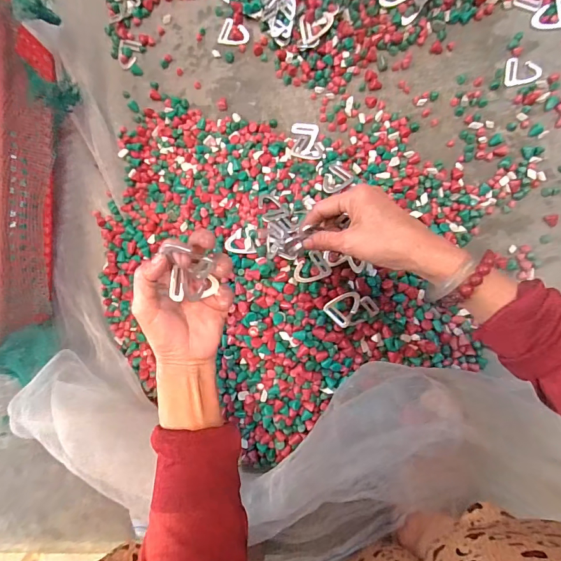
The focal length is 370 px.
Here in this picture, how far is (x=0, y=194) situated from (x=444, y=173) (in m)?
0.572

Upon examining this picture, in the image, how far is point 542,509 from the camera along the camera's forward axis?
0.464m

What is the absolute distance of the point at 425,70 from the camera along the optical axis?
0.513m

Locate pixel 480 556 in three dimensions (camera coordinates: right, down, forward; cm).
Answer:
(12.1, 16.6, 22.7)

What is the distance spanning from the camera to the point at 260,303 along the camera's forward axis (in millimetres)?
464

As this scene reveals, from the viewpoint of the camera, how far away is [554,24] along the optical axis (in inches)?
19.26

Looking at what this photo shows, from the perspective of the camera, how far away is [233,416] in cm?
51.1

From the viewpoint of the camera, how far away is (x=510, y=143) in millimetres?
499

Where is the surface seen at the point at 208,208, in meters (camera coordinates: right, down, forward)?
(-0.099, -0.098, 0.512)

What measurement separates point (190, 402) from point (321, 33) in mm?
483

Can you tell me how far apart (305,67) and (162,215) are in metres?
0.290

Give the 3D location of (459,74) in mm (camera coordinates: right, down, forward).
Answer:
(244, -280, 508)

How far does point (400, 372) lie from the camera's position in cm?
42.6

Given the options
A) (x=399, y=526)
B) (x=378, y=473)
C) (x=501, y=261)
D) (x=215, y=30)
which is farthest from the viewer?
(x=215, y=30)

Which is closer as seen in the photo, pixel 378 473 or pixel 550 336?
pixel 550 336

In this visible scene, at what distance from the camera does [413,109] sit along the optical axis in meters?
0.511

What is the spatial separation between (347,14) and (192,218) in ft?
1.114

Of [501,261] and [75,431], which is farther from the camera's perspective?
[501,261]

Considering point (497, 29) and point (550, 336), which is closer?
point (550, 336)

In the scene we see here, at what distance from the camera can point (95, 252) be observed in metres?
0.565

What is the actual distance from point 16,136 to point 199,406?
430 mm

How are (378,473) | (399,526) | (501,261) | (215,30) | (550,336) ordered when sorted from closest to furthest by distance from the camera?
(550,336) < (378,473) < (399,526) < (501,261) < (215,30)

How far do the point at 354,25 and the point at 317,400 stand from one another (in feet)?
1.650
